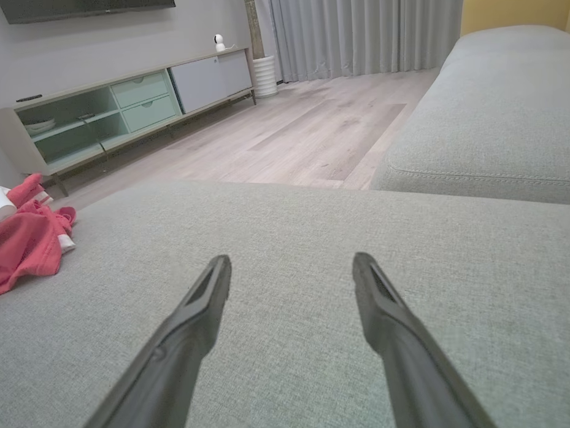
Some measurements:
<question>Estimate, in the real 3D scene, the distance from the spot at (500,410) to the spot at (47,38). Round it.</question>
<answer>258 cm</answer>
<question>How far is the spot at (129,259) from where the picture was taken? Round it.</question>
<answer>31 cm</answer>
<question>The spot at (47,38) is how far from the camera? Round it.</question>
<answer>186 cm</answer>
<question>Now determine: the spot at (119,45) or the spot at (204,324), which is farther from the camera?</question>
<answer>the spot at (119,45)</answer>
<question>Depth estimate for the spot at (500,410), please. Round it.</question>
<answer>13 cm</answer>
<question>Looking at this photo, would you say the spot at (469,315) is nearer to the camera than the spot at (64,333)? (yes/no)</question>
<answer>yes</answer>
